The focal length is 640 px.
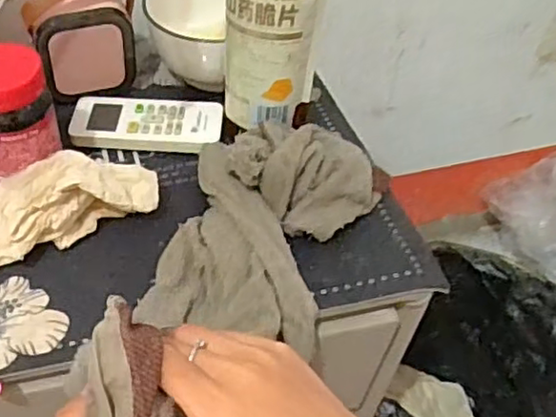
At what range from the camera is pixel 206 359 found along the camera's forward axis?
29.8 cm

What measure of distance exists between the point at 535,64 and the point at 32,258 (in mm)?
710

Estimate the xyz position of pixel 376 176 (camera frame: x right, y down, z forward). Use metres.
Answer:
(0.070, -0.024, 0.507)

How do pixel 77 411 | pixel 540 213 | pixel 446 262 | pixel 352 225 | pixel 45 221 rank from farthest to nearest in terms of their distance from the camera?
1. pixel 540 213
2. pixel 446 262
3. pixel 352 225
4. pixel 45 221
5. pixel 77 411

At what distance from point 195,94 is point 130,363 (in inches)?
15.22

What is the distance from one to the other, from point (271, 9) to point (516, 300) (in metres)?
0.433

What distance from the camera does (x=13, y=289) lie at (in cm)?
43.0

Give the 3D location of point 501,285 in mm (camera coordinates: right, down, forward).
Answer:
(231, 84, 746)

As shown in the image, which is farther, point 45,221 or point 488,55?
point 488,55

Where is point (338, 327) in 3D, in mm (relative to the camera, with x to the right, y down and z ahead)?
(40, 87, 477)

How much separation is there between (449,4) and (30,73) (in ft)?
1.705

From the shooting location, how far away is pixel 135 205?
0.469 meters

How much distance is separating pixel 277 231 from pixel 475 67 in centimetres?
50.5

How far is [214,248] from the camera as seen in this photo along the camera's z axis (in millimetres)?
445

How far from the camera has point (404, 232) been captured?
1.643 ft

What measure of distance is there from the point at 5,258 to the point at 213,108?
0.739 ft

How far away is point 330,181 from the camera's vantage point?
1.552ft

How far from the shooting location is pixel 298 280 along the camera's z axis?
0.449m

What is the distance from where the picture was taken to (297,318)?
16.97 inches

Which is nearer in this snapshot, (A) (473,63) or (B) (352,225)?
(B) (352,225)

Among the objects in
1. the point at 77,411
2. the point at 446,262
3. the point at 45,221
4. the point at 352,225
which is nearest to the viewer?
the point at 77,411

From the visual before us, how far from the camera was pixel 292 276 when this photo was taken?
449 millimetres

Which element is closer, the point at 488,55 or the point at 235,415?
the point at 235,415
